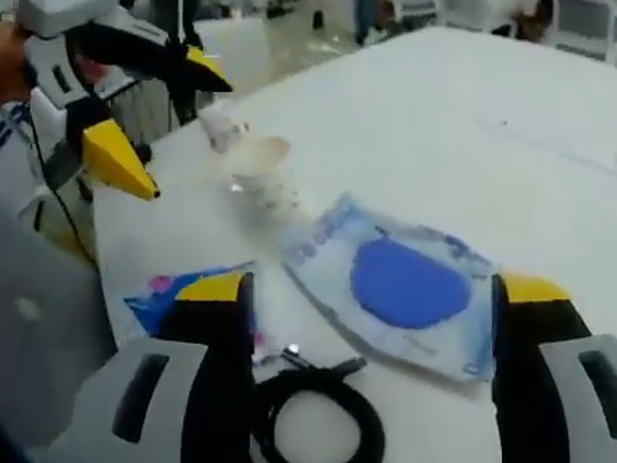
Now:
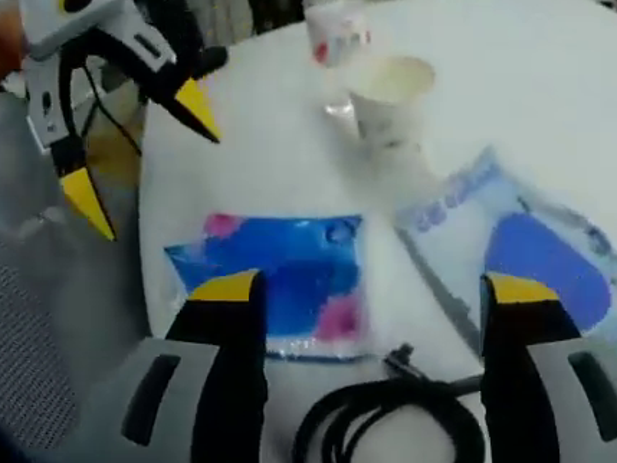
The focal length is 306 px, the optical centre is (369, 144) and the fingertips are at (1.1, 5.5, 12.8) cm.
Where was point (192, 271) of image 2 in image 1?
[146, 314]
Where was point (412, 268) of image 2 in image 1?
[297, 292]
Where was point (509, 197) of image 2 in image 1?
[368, 228]
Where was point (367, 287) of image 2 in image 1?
[265, 310]
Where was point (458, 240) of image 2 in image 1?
[328, 267]
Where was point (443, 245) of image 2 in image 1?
[317, 272]
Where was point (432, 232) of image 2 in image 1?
[307, 263]
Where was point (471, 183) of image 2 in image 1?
[332, 223]
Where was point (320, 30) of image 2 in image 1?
[210, 127]
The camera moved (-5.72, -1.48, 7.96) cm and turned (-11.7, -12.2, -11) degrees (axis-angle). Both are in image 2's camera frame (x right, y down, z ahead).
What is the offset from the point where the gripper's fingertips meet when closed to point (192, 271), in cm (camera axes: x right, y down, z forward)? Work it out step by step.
Same point in image 1: (146, 314)
Lens distortion: too large to triangulate
Estimated depth ~ 16.1 cm
Right of the camera ~ -11.5 cm
Down from the camera ~ 8.2 cm
From the fingertips = (right, down, depth) - fingertips = (-11.5, 8.2, 16.1) - (1.1, 5.5, 12.8) = (-12.6, 2.7, 3.3) cm
Between the fingers? no
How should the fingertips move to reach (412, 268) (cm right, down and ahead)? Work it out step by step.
Same point in image 1: (297, 292)
Lens distortion: too large to triangulate
Estimated depth ~ 19.5 cm
Right of the camera ~ 2.9 cm
Down from the camera ~ 8.4 cm
From the fingertips = (right, down, depth) - fingertips = (2.9, 8.4, 19.5) - (1.1, 5.5, 12.8) = (1.8, 2.9, 6.7) cm
Between the fingers? no
